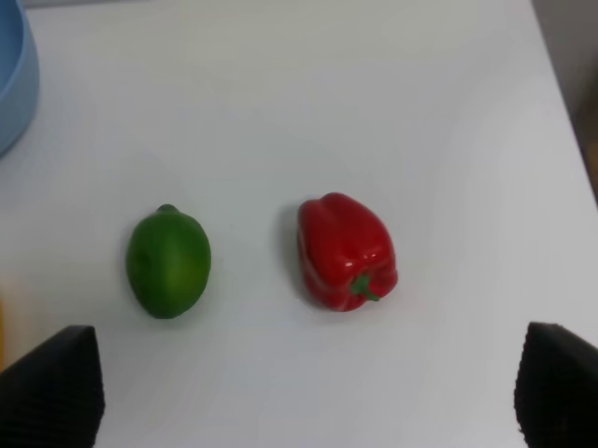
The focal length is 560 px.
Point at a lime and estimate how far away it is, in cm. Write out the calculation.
Position in the image: (167, 262)
Endpoints: (139, 223), (197, 301)
Span in the image = √((197 - 139)² + (301 - 223)²) = 97 px
Actual span ≈ 7.4 cm
Distance from the camera = focal length · actual span / span in the image = 560 · 7.4 / 97 = 42.7 cm
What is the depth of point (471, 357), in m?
0.438
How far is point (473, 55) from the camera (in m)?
0.538
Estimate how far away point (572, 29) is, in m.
0.871
